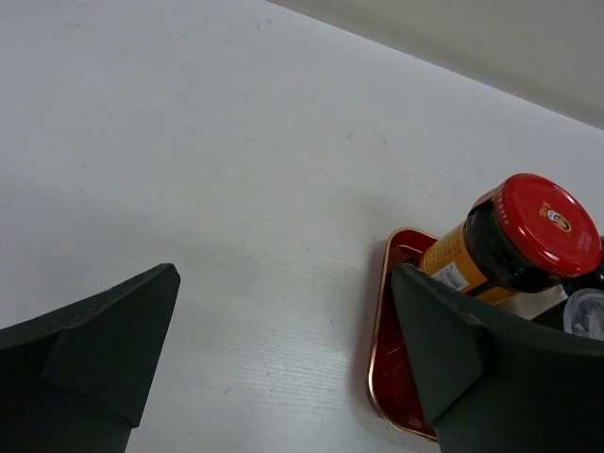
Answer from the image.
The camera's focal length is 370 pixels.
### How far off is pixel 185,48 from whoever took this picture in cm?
39.4cm.

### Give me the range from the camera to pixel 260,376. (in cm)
Roughly 25.0cm from the viewpoint.

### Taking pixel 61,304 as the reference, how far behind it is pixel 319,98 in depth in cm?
Something like 18.0cm.

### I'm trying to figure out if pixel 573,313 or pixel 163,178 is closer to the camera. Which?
Pixel 573,313 is the nearer one.

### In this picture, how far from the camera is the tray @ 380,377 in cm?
Estimated at 26.9cm.

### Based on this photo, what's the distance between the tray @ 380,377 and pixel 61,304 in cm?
That's roughly 22.5cm.

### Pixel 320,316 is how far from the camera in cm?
Close to 28.5cm.

